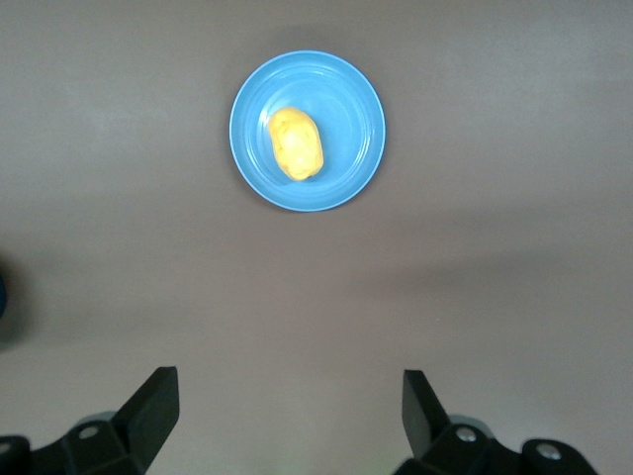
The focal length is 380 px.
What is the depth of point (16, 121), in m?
0.497
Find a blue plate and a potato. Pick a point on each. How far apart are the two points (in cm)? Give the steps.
Blue plate: at (350, 109), depth: about 49.8 cm
Potato: at (296, 144), depth: about 46.2 cm
Difference across the image: about 8.8 cm
Depth difference = 49.8 - 46.2 = 3.6 cm
Total distance = sqrt(difference across the image^2 + depth difference^2) = sqrt(8.8^2 + 3.6^2) = 9.5 cm
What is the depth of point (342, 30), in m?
0.485
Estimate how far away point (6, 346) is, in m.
0.561
